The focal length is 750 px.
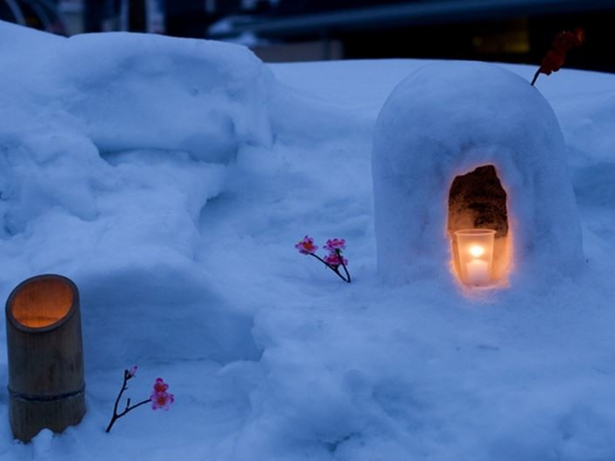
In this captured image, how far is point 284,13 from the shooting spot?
14.4m

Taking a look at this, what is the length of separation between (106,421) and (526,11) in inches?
358

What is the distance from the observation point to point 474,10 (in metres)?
10.8

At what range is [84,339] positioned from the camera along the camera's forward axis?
3.46m

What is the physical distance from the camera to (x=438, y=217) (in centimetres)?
344

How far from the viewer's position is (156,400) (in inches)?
120

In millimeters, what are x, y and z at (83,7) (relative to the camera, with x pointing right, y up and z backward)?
(-9382, 9329, -31225)

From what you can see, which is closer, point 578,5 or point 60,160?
point 60,160

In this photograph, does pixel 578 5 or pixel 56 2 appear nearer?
pixel 578 5

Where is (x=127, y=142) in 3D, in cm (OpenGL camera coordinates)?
(-109, 53, -452)

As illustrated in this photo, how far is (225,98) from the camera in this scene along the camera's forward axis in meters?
4.93

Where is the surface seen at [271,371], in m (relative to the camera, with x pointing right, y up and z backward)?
(-0.14, -0.57, -3.05)

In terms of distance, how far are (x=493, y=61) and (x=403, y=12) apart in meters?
1.67

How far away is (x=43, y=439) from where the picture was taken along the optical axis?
2.94 metres

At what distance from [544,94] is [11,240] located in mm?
4047

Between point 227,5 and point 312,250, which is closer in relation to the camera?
point 312,250

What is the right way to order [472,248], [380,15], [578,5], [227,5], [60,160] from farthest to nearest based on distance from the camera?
[227,5], [380,15], [578,5], [60,160], [472,248]

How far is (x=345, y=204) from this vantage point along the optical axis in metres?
4.63

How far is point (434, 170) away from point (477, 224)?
0.58 metres

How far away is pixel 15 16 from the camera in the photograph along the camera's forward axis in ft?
70.6

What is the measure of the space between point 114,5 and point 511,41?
2058cm

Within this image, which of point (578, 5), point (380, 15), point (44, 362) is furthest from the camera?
point (380, 15)

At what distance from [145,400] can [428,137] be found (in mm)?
1721
